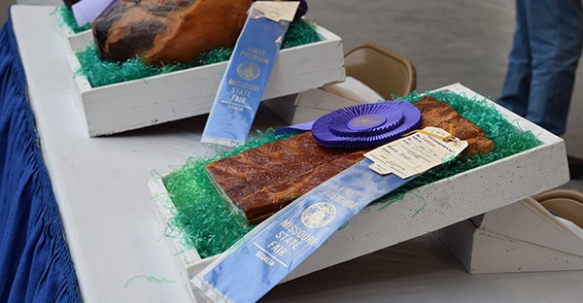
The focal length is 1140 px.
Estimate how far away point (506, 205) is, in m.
1.592
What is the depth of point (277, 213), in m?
1.482
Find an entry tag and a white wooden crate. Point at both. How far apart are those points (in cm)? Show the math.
Entry tag: at (416, 152), depth ≈ 154.2 cm
White wooden crate: at (423, 203), depth ≈ 152.4 cm
Offset in the image plane ≈ 6.8 cm
Depth offset = 154.2 − 152.4 = 1.8 cm
Total distance = √(offset in the image plane² + depth offset²) = √(6.8² + 1.8²) = 7.0 cm
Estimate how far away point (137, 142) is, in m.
2.015
